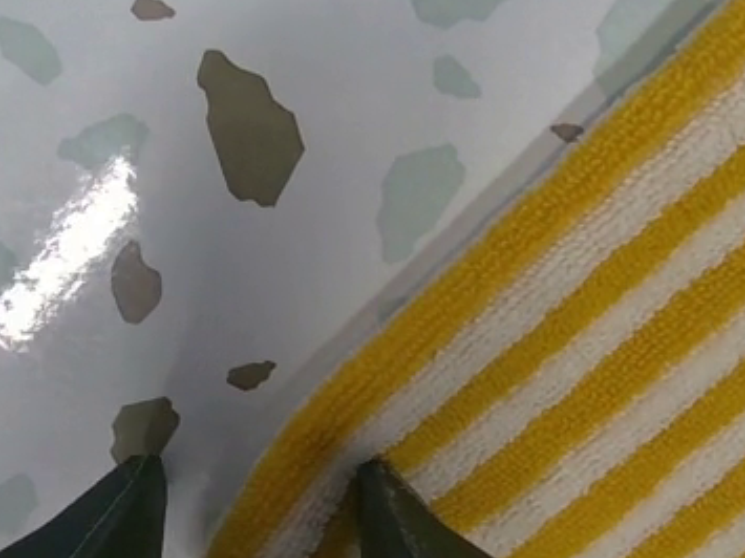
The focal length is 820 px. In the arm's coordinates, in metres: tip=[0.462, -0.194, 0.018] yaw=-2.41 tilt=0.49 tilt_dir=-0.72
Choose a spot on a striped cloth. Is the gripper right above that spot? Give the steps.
Striped cloth: pixel (674, 391)
Where the gripper would land: (258, 466)
Error right in the picture ≈ 0.074 m
Error up in the picture ≈ 0.015 m
Picture right, in the arm's axes = (cos(yaw), sin(yaw)) = (cos(-2.41), sin(-2.41)) = (-0.744, -0.668)
Picture up, in the arm's axes = (-sin(yaw), cos(yaw)) = (0.668, -0.744)
Move = error right * picture right + error up * picture up = 0.074 * (-0.744, -0.668) + 0.015 * (0.668, -0.744) = (-0.045, -0.061) m
Goal = tip + move = (0.462, -0.194) + (-0.045, -0.061) = (0.417, -0.255) m
Length of the move = sqrt((-0.045)^2 + (-0.061)^2) = 0.076 m
Lined up (within 0.02 m)? 0.076 >= 0.02, so no
